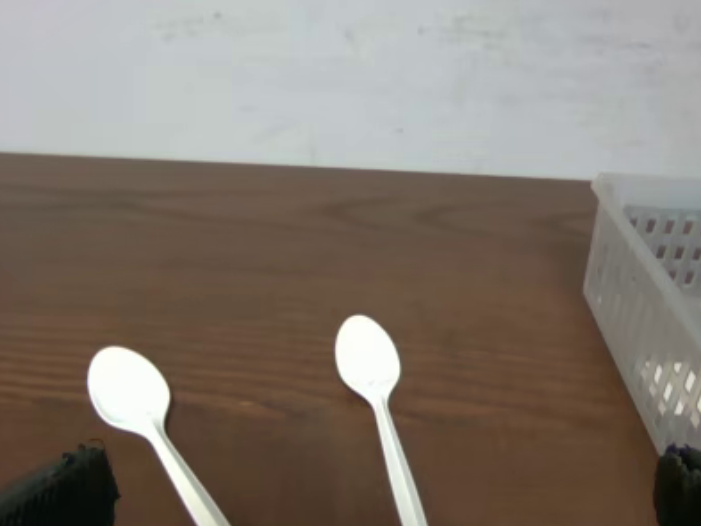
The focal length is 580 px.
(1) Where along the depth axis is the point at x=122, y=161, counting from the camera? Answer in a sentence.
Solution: The range from the camera to the point at x=122, y=161 is 24.1 inches.
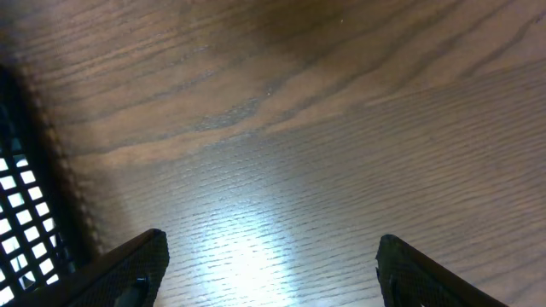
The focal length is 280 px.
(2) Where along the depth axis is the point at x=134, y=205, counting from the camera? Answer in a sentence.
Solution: The range from the camera to the point at x=134, y=205 is 8.6 inches.
